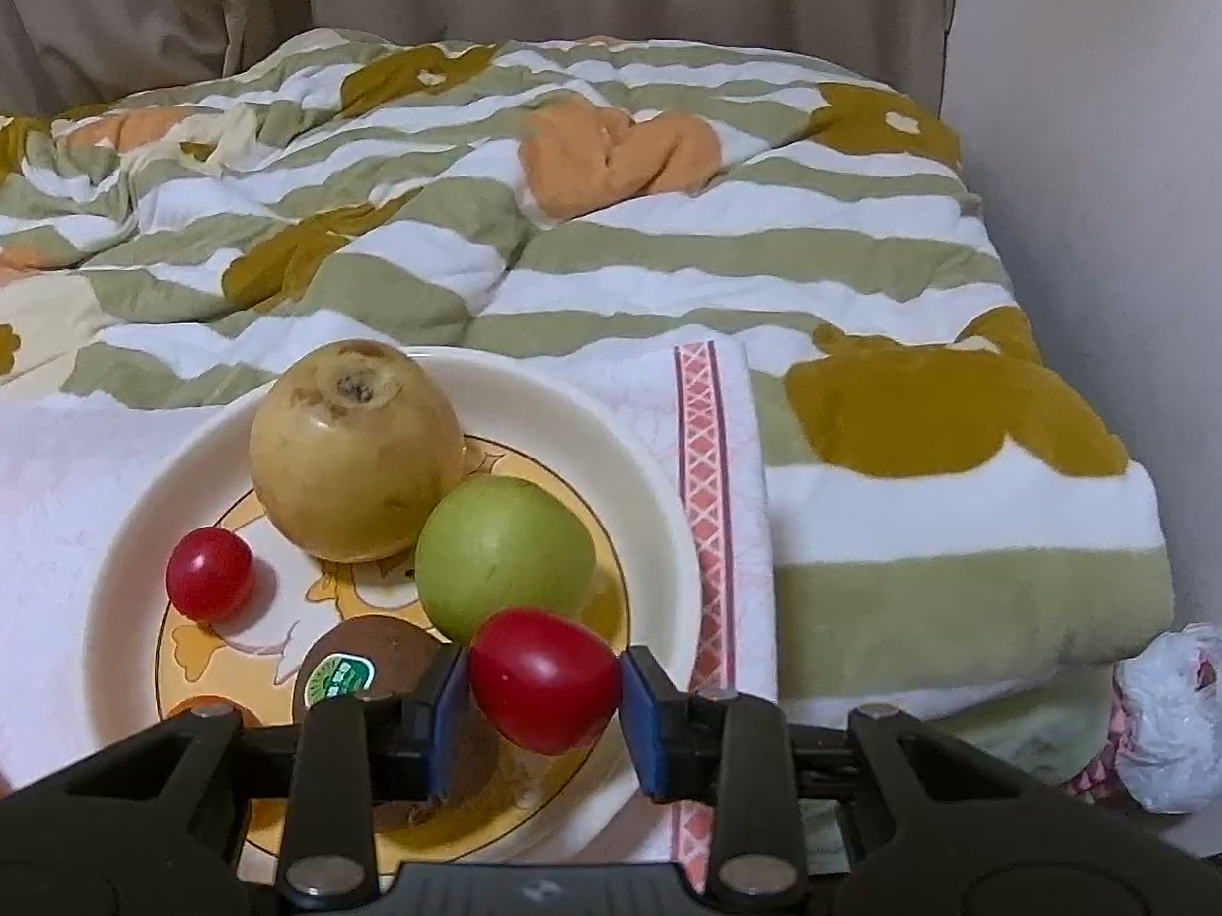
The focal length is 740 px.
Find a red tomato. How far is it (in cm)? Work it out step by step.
Location: (541, 675)
Opposite edges: (474, 638), (607, 721)
Size in the image = sqrt((607 - 474)^2 + (721 - 638)^2) = 157 px
Actual size: about 2.9 cm
Depth = focal length * actual size / size in the image = 740 * 2.9 / 157 = 13.7 cm
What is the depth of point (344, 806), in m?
0.070
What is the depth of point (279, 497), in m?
0.219
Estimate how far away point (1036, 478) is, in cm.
33.8
